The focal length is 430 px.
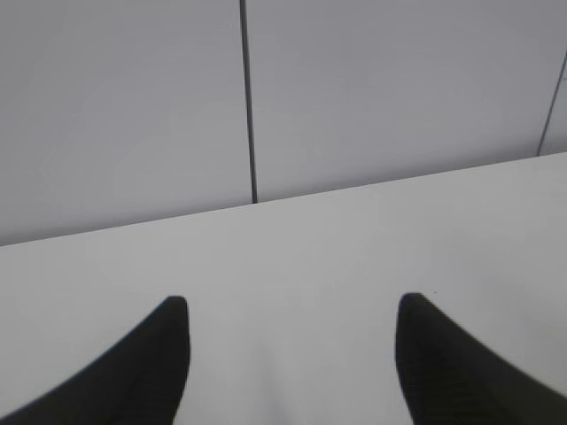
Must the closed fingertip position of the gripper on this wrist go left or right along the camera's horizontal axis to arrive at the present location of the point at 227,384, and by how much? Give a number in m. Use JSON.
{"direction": "left", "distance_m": 0.037}

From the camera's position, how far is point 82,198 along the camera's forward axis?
17.39 inches

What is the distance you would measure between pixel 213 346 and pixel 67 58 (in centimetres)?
27.4

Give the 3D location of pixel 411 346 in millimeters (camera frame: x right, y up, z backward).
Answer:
(31, -36, -107)

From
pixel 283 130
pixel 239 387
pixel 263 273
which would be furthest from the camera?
pixel 283 130

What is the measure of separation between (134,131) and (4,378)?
0.766ft

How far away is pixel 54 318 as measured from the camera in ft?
1.06

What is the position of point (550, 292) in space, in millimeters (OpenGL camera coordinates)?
(189, -67, -312)

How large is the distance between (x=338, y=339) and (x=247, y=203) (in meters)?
0.25

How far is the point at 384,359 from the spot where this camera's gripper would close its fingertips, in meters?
0.17

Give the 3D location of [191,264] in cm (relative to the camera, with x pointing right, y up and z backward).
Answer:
(-7.8, -5.6, -37.1)

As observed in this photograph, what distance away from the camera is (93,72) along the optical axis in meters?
0.39

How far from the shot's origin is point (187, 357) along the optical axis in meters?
0.12

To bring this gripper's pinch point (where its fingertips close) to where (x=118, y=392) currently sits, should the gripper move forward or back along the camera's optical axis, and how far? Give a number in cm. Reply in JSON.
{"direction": "back", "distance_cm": 4.4}

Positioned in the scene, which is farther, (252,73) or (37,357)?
(252,73)

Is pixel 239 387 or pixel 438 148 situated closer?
pixel 239 387

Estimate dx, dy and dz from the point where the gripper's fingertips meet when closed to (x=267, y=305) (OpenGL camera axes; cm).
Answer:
(-1.5, -4.3, -20.0)

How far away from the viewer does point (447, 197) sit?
43.8cm

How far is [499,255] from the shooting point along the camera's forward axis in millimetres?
353

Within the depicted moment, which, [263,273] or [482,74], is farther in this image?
[482,74]

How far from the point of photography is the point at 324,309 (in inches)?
12.28

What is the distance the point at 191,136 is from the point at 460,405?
0.40 metres

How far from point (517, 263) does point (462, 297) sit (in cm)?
6.4

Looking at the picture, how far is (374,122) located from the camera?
49.7 centimetres

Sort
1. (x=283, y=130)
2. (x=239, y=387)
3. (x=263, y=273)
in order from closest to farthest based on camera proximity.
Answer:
1. (x=239, y=387)
2. (x=263, y=273)
3. (x=283, y=130)

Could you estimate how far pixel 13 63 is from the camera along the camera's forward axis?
14.56 inches

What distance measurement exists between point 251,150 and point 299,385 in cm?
27.2
